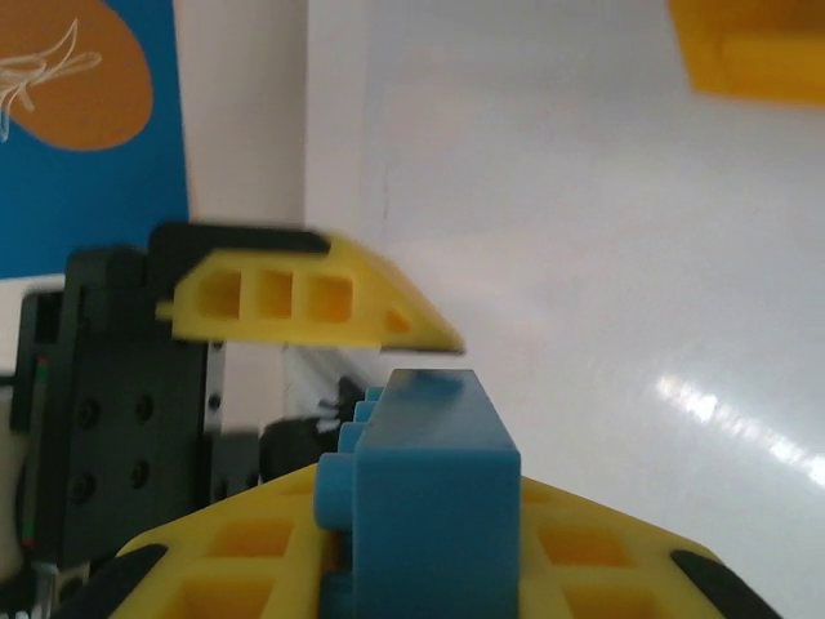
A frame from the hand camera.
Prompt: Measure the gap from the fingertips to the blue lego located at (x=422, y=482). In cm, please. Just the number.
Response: 3.9

